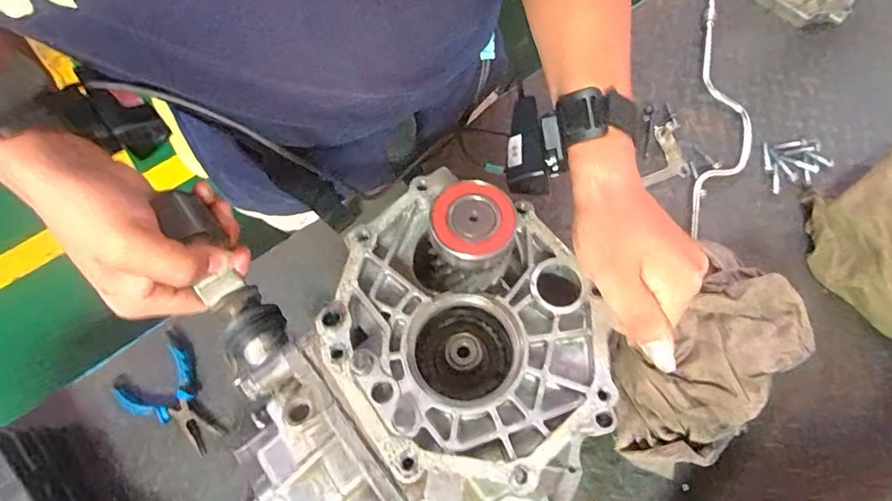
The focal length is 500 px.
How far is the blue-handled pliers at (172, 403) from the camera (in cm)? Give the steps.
Edges: (129, 379), (200, 455)
Real size across the line of sight ≈ 13.6 cm
Size in pixels = sqrt((200 - 129)^2 + (455 - 379)^2) = 104 px
Depth = focal length * real size / size in pixels = 500 * 13.6 / 104 = 65.4 cm
